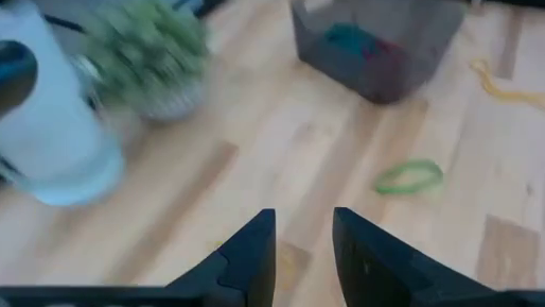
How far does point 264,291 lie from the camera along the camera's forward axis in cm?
7.4

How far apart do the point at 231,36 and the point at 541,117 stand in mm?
446

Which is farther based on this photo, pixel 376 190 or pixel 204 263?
pixel 376 190

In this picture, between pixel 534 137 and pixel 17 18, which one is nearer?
pixel 17 18

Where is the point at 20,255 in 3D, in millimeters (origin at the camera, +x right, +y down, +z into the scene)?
(-249, 101, 336)

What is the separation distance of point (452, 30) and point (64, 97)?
1.431ft

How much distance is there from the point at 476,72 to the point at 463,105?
0.076 meters

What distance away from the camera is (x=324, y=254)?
0.312m

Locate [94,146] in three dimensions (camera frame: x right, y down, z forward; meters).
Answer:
(-0.187, -0.008, 0.362)

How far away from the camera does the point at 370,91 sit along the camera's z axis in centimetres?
43.7

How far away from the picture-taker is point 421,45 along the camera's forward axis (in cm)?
48.9

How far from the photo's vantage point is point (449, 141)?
391 mm

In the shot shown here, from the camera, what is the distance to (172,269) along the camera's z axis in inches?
12.35

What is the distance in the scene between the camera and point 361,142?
0.399 m

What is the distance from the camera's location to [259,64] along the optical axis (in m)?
0.515

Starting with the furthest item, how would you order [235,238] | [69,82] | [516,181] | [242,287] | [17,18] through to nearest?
1. [516,181]
2. [69,82]
3. [17,18]
4. [235,238]
5. [242,287]

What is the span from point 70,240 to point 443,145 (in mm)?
412
